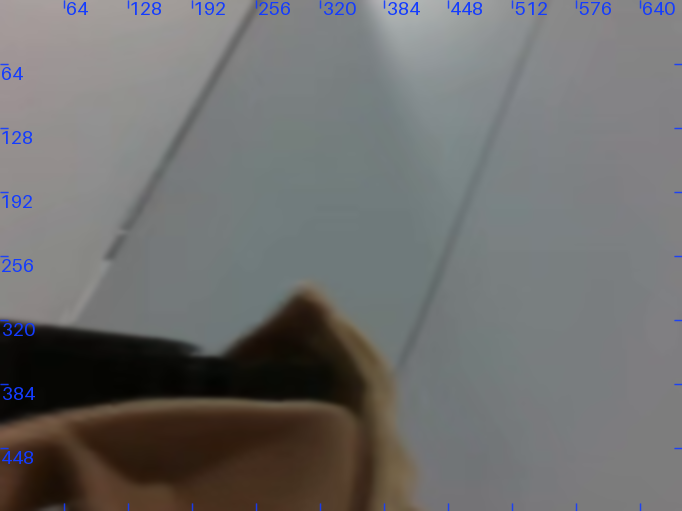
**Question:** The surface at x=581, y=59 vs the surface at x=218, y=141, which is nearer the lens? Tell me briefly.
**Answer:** The surface at x=581, y=59 is the nearer one.

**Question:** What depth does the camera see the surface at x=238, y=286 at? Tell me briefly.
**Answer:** Around 0.771 m.

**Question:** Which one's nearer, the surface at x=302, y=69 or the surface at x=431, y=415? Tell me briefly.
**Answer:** The surface at x=431, y=415, it seems.

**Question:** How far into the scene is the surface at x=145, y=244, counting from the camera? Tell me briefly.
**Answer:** Depth: 0.886 m.

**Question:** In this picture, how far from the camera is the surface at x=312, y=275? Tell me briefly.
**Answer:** The depth is 0.728 m.

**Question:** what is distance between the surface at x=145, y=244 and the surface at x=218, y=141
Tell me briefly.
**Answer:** Just about 0.141 m.

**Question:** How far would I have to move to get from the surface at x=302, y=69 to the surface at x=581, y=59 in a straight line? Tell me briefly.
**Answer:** Close to 0.329 m.

